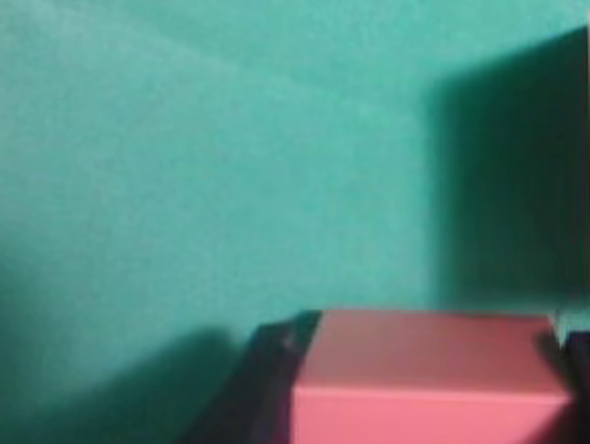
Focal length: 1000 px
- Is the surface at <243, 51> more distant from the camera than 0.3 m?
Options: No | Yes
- No
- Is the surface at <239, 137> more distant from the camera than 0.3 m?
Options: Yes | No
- No
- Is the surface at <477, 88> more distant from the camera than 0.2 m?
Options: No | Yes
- No
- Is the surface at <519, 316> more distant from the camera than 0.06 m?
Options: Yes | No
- Yes
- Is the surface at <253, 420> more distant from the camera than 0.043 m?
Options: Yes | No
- Yes
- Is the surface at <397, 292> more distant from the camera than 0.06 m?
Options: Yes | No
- Yes
